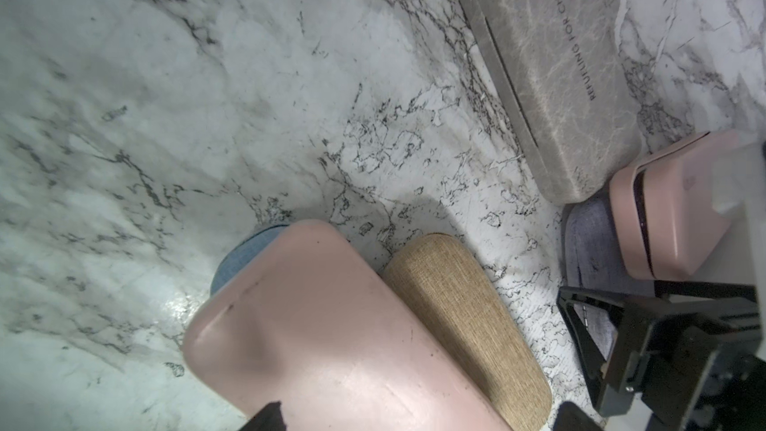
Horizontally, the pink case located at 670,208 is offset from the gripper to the right.
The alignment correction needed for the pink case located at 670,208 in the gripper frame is 14.2 cm right and 3.2 cm up.
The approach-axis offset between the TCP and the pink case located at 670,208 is 9.4 cm.
